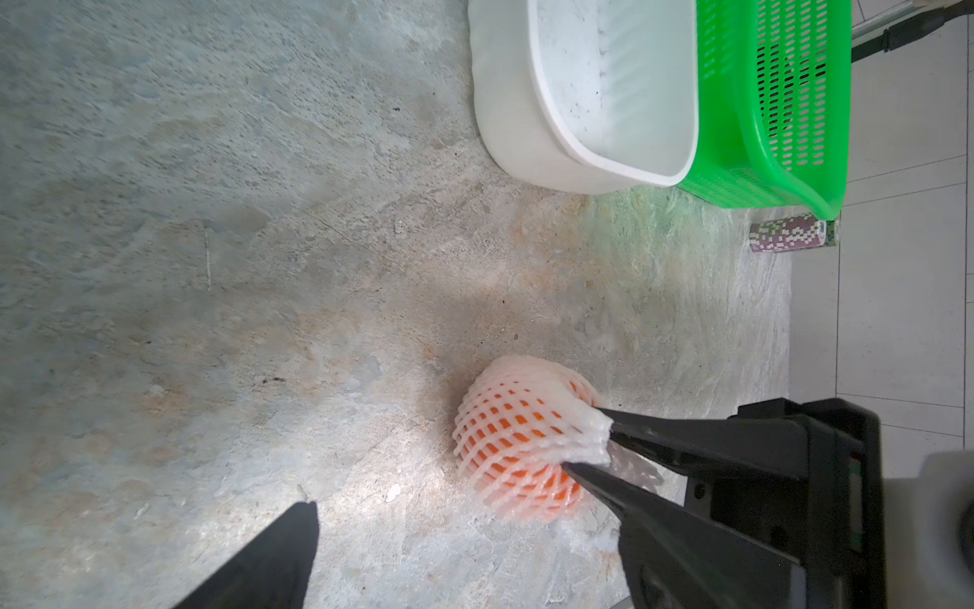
- In which lateral direction, left or right, does the white tub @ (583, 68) sit relative to the gripper? Use a full sentence.
- The side of the gripper that the white tub is on is the right.
- Along the gripper's forward direction, how far do the fingertips have left to the white tub (m)? Use a full sentence.
- Along the tool axis, the white tub sits beyond the tool tip by 0.252 metres.
